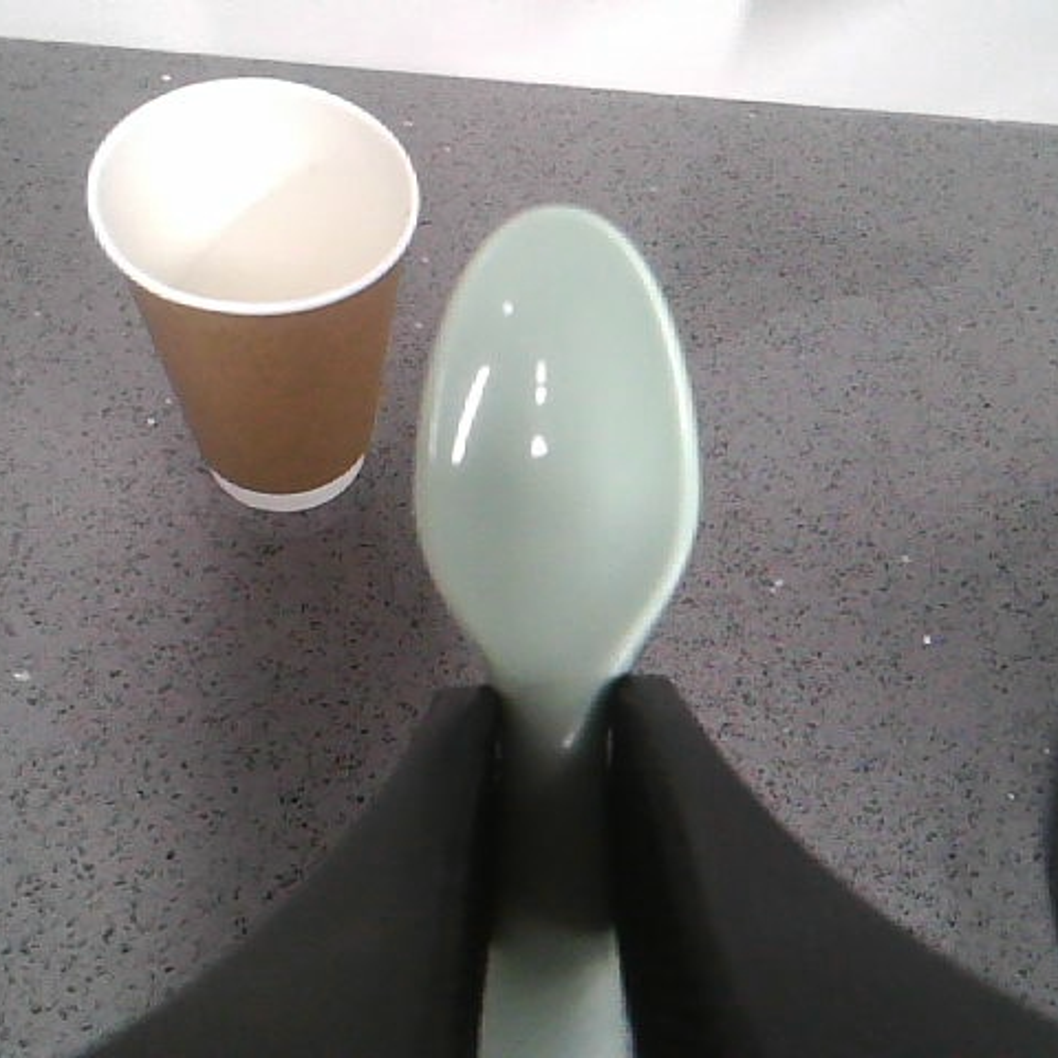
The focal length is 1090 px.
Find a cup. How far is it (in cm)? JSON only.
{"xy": [263, 285], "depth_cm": 36.6}
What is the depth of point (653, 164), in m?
0.523
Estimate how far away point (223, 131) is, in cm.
32.9
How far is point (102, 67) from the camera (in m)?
0.506
